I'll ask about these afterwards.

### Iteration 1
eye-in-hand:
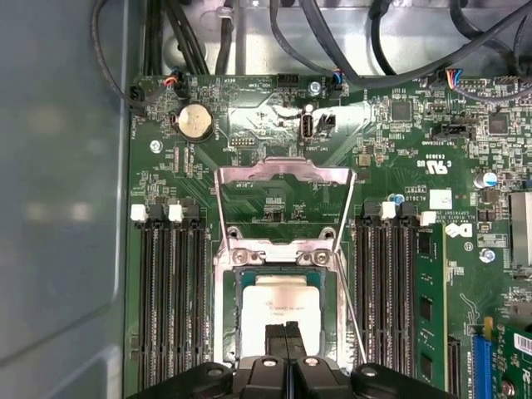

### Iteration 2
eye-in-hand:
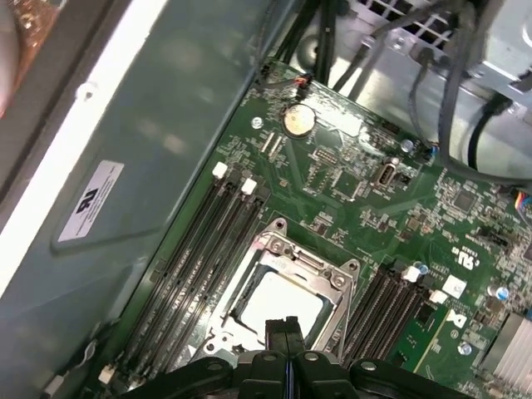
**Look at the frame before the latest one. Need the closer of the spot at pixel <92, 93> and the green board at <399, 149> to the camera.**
The spot at pixel <92, 93>.

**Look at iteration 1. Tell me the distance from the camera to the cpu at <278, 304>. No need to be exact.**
7 inches.


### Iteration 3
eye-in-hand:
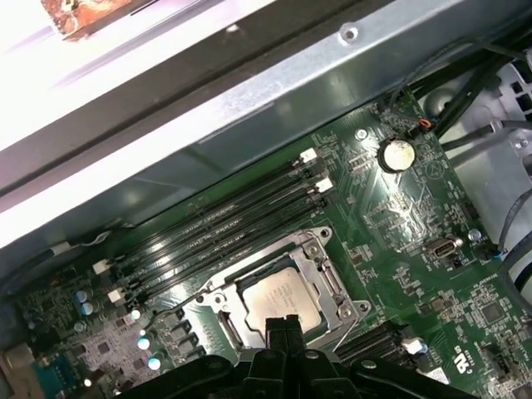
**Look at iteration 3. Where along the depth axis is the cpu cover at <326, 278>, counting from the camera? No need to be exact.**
8 inches.

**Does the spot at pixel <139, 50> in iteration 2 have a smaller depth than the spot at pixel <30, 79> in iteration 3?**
Yes.

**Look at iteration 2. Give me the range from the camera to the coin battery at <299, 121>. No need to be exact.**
8 inches.

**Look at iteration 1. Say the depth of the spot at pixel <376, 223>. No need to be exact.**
7 inches.

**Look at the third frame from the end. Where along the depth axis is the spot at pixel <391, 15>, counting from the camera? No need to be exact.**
8 inches.

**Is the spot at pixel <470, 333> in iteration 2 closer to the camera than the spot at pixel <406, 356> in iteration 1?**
No.

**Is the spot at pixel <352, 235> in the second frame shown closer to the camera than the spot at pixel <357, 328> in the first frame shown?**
No.

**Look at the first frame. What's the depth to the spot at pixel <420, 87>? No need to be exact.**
8 inches.

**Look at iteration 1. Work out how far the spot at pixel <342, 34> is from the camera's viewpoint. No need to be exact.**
8 inches.

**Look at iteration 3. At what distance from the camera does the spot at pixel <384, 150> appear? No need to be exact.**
8 inches.

